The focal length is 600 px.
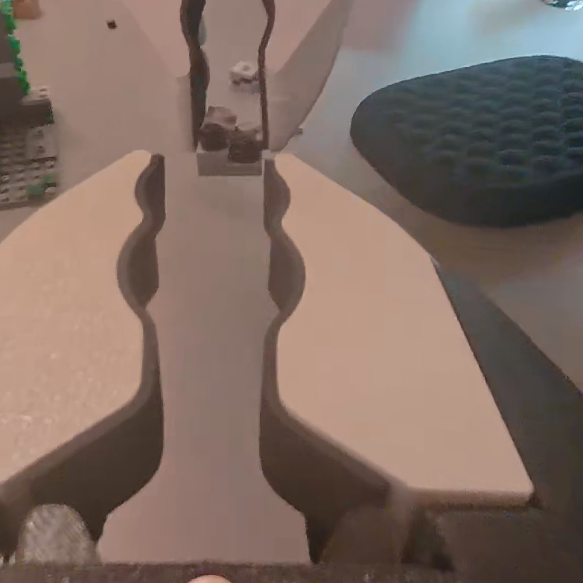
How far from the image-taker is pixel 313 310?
8.7cm

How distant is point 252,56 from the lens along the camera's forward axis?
417 millimetres

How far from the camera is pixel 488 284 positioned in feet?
0.931

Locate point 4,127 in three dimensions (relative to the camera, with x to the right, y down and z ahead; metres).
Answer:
(-0.173, -0.099, 0.331)

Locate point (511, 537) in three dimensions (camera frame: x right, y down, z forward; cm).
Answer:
(2.1, 2.3, 6.6)

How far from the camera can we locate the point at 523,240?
30.5 centimetres

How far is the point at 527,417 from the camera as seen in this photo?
78 millimetres

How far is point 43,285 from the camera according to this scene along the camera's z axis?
8.5 cm

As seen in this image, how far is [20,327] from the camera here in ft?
0.259

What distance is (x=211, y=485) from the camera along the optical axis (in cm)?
21.0

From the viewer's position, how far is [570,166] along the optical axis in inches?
12.38
